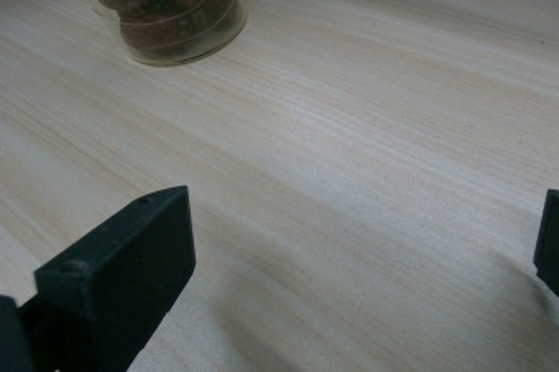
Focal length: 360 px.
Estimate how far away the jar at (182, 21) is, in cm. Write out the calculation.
Actual size ~ 5.9 cm
Edge pixels: (106, 21), (244, 21)
Size in the image = 244 - 106 = 138 px
Distance from the camera = focal length * actual size / size in the image = 360 * 5.9 / 138 = 15.4 cm
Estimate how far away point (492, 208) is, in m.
0.112
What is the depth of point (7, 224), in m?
0.127
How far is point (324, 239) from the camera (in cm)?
11.2
